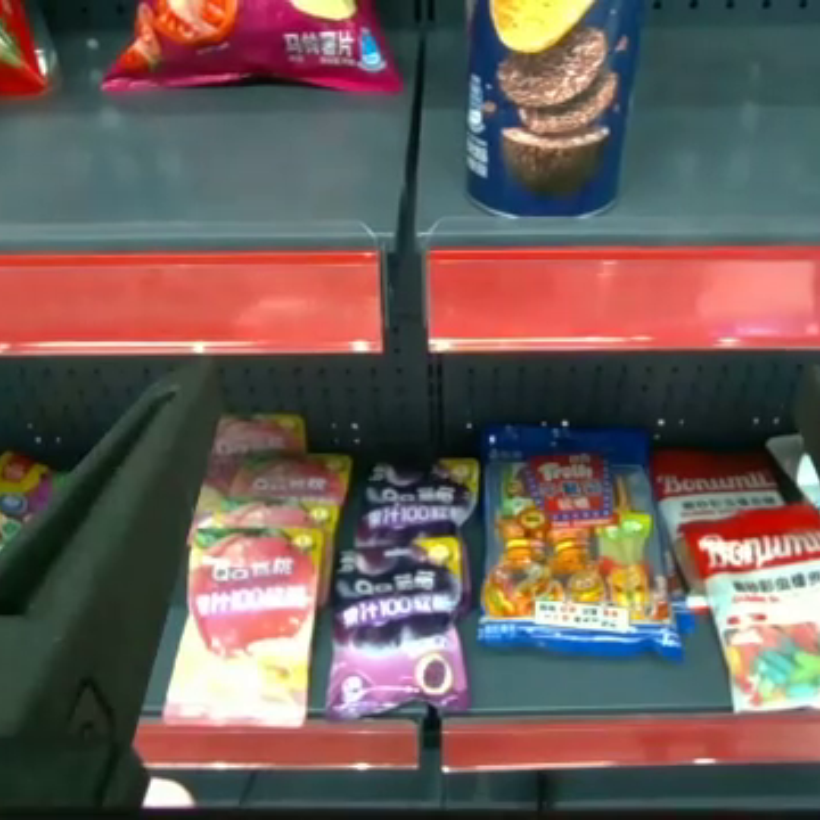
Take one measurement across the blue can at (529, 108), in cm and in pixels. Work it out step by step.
True span ~ 6.0 cm
Endpoints: (468, 108), (627, 108)
Apparent span = 627 - 468 = 159 px
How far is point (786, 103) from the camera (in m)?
0.381
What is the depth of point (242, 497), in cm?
68.8
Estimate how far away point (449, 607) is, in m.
0.614
